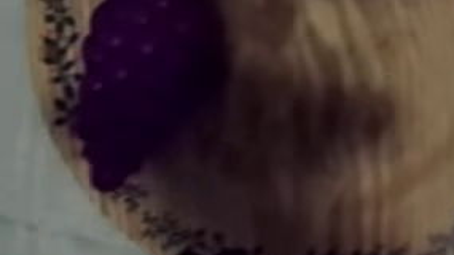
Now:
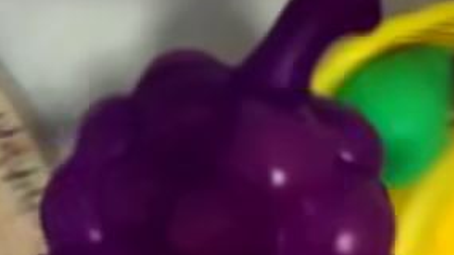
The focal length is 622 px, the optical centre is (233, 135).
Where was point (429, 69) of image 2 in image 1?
out of view
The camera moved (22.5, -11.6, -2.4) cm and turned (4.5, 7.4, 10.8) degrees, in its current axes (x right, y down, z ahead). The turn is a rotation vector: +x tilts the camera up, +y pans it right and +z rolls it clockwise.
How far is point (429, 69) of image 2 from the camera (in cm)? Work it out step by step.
In image 1: out of view, so can't triangulate
Estimated depth ≈ 27.9 cm
